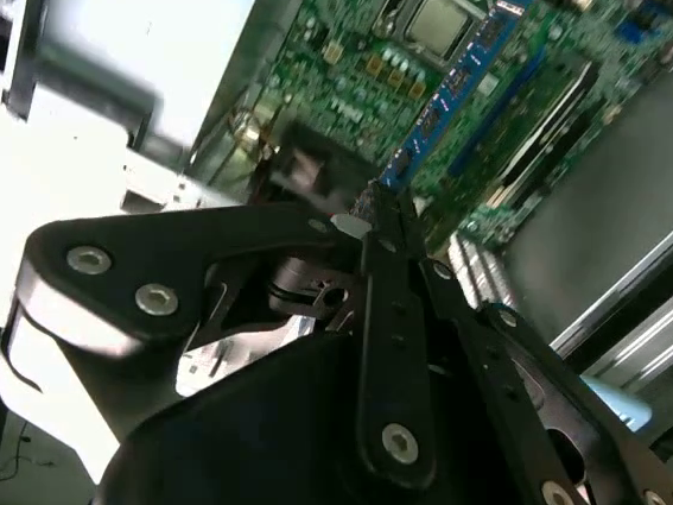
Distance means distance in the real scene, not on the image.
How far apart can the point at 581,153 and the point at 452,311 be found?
32.3 centimetres

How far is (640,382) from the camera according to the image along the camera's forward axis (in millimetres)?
515

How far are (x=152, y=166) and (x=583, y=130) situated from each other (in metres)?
0.311

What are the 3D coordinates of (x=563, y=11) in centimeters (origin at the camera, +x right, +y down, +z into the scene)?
(15.5, -16.5, 31.1)

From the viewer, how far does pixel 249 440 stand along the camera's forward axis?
6.5 cm

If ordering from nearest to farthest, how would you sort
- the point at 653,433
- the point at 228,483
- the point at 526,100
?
1. the point at 228,483
2. the point at 526,100
3. the point at 653,433

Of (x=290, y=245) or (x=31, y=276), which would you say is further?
(x=290, y=245)

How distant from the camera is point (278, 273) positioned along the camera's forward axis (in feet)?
0.364

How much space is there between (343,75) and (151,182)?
18.0 centimetres

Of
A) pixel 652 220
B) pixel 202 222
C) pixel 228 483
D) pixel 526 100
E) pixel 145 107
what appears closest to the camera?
pixel 228 483

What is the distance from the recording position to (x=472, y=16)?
316 mm

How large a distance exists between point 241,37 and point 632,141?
0.271m

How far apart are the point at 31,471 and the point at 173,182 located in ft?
7.322

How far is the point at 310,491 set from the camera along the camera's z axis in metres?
0.062

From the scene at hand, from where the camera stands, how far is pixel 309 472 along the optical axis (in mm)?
64

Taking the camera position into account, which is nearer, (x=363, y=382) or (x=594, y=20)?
(x=363, y=382)

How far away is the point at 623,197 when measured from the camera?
295 mm

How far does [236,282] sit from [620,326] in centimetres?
24.5

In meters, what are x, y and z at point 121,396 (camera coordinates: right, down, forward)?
(-0.033, 0.022, 0.073)

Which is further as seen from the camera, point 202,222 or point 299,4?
point 299,4

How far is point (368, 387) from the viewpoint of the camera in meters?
0.073

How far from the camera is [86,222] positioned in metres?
0.083

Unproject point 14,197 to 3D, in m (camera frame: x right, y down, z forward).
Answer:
(-0.293, -0.050, 0.434)
